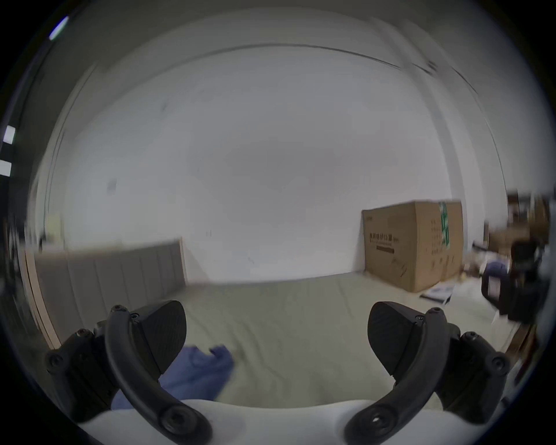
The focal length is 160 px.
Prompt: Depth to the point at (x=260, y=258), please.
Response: Close to 124 cm.

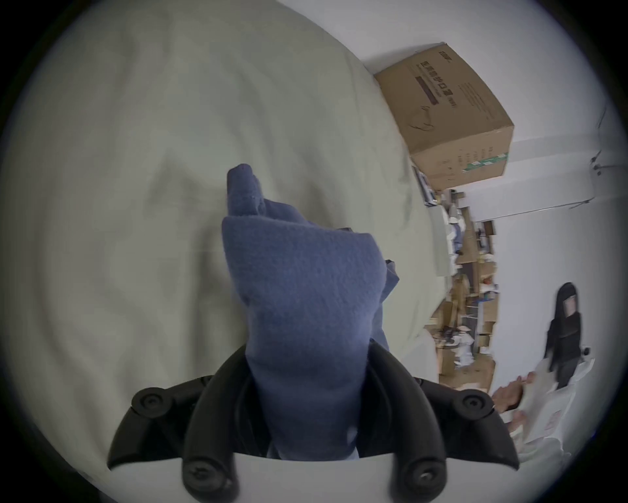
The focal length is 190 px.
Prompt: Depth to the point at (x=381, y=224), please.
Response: Close to 30 cm.

